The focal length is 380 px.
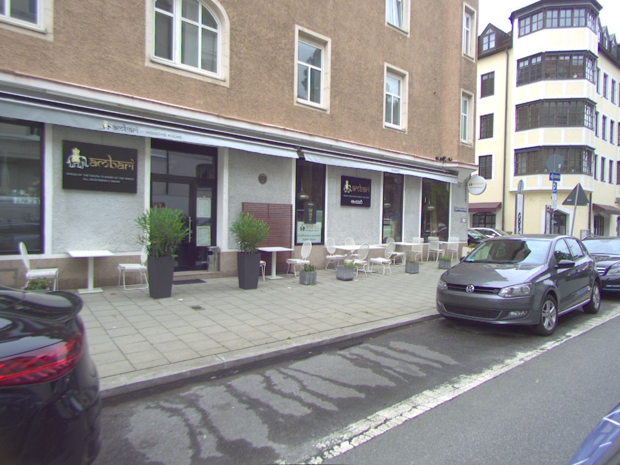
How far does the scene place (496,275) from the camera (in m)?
5.73

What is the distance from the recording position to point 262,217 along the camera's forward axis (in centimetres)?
998

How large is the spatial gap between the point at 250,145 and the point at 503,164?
26.0 meters

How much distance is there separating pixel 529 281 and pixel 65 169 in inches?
325

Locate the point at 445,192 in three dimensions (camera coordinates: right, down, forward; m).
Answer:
(5.71, -1.66, 16.34)

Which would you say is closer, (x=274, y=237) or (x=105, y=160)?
(x=105, y=160)

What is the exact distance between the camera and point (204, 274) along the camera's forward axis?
9.27m

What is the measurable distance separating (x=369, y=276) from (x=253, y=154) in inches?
174

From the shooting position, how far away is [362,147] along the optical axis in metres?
12.4

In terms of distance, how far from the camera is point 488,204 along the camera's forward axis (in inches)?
1183

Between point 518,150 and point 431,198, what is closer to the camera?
point 431,198

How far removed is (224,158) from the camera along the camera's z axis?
9536 mm

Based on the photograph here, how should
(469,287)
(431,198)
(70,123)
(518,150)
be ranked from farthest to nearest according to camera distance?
(518,150)
(431,198)
(70,123)
(469,287)

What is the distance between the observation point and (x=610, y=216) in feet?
105

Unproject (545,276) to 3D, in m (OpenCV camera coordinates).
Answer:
(3.41, 0.61, 5.63)

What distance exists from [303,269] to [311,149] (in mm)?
3491

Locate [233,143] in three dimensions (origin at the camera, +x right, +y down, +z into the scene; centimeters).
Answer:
(-185, -205, 922)

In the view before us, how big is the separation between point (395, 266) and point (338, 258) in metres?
2.29

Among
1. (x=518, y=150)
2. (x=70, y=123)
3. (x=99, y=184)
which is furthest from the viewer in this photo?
(x=518, y=150)

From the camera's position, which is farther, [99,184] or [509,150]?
[509,150]

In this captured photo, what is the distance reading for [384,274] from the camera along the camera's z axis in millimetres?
10893

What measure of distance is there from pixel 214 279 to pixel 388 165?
708 cm

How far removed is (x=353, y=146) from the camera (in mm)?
12123
